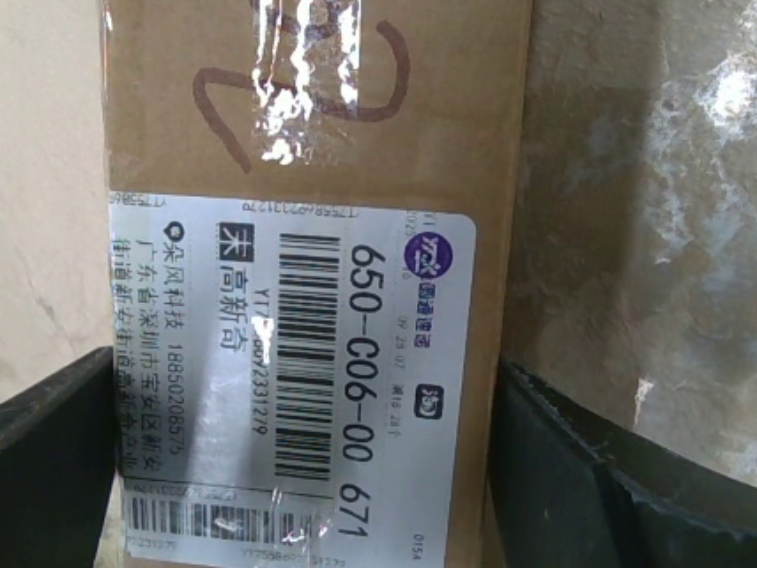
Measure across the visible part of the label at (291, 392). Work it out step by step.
Real span ≈ 6.3 cm
Endpoints: (117, 379), (459, 405)
Span in the image = √((459 − 117)² + (405 − 379)²) = 343 px
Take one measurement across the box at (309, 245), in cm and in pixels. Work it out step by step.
Real span ≈ 6.9 cm
Endpoints: (112, 245), (506, 245)
Span in the image = 506 − 112 = 394 px
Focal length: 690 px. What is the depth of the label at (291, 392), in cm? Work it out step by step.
Distance from the camera = focal length × real span ÷ span in the image = 690 × 6.3 ÷ 343 = 12.7 cm
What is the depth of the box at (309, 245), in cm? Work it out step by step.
Distance from the camera = focal length × real span ÷ span in the image = 690 × 6.9 ÷ 394 = 12.1 cm
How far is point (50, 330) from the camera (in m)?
0.328
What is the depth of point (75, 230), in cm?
30.0
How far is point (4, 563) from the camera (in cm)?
8.9
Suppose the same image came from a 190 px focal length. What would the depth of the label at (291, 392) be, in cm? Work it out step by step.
Distance from the camera = focal length × real span ÷ span in the image = 190 × 6.3 ÷ 343 = 3.5 cm
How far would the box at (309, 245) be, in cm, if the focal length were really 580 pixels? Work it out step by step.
Distance from the camera = focal length × real span ÷ span in the image = 580 × 6.9 ÷ 394 = 10.2 cm
